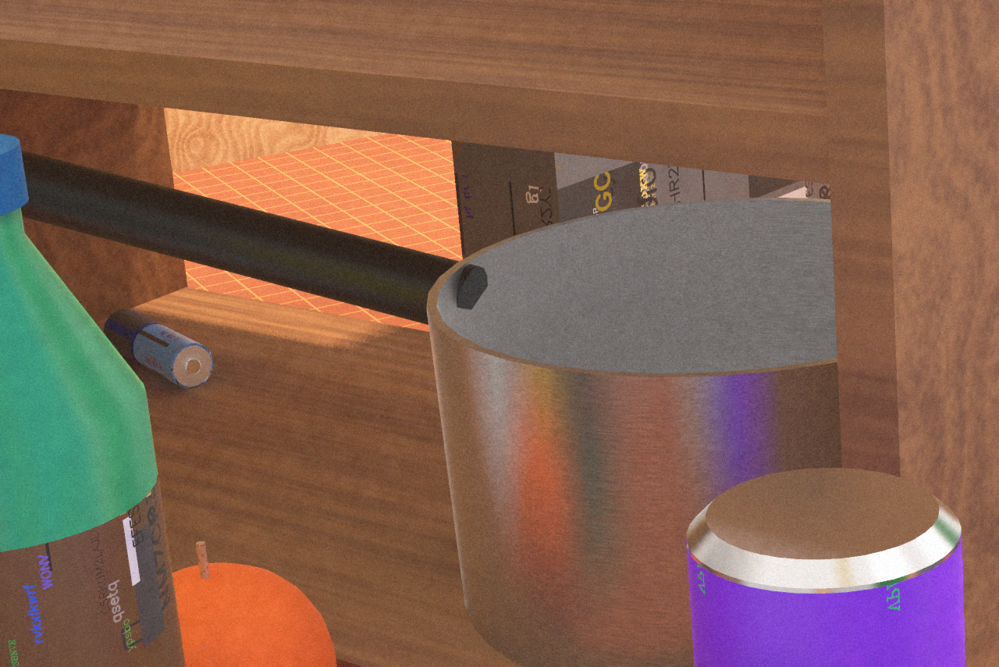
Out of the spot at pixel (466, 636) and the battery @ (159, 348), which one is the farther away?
The battery @ (159, 348).
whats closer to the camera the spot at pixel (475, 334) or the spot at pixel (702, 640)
The spot at pixel (702, 640).
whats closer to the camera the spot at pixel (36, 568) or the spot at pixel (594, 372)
The spot at pixel (36, 568).
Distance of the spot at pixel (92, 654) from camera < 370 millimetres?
Nope.
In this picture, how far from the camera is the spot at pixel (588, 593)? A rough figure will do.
About 637 millimetres.
